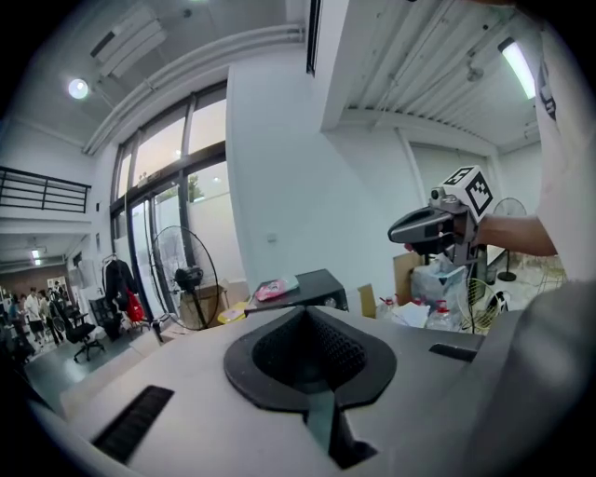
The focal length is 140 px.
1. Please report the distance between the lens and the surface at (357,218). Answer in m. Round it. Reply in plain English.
The camera is separated from the surface at (357,218) by 1.5 metres.
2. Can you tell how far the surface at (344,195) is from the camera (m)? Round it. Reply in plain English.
The depth at the surface at (344,195) is 1.5 metres.
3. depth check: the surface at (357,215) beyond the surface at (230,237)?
No.
